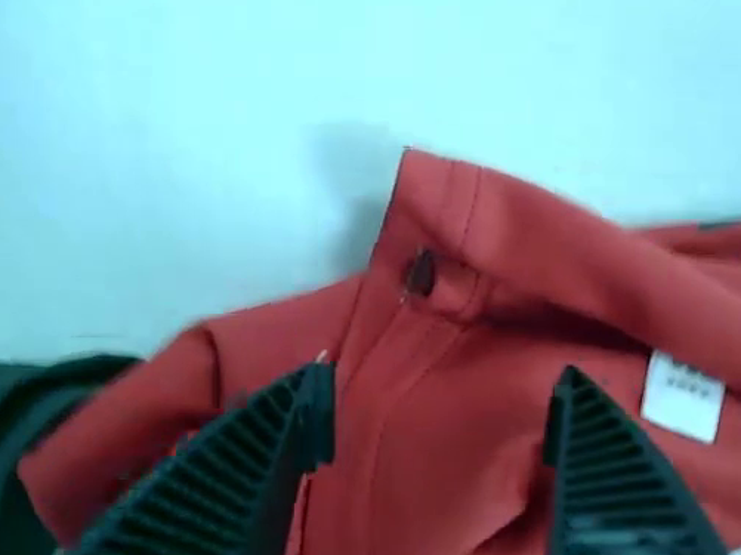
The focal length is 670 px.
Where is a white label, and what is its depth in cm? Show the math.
Position in the image: (676, 395)
Opposite edges: (645, 384), (720, 412)
Size in the image = √((720 − 645)² + (412 − 384)²) = 80 px
True size ≈ 1.9 cm
Distance from the camera = focal length × true size ÷ size in the image = 670 × 1.9 ÷ 80 = 15.9 cm
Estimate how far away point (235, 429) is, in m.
0.108
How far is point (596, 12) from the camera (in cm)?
17.6
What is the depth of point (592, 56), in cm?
17.7
